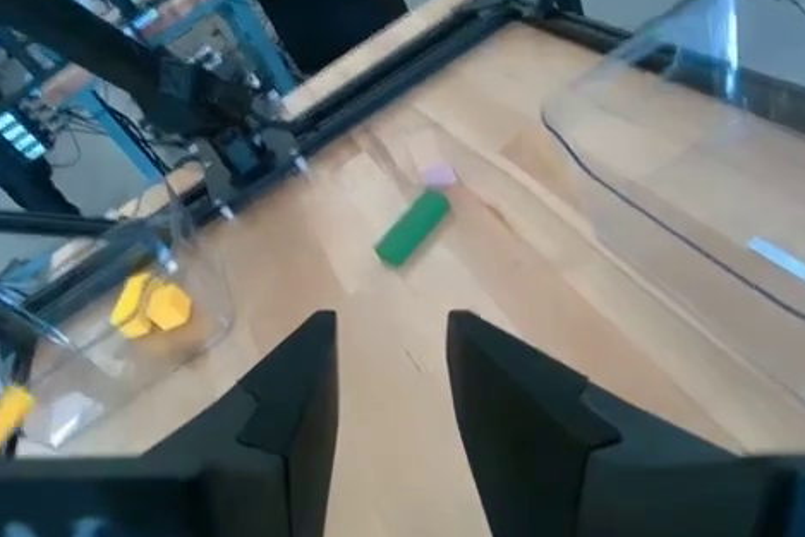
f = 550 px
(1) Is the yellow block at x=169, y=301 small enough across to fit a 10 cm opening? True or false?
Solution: True.
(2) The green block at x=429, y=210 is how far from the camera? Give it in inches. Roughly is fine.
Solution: Roughly 19 in.
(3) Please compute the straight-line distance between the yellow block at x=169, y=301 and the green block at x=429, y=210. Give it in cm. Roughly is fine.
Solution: Roughly 27 cm.
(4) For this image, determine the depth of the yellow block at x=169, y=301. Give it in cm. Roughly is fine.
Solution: Roughly 55 cm.
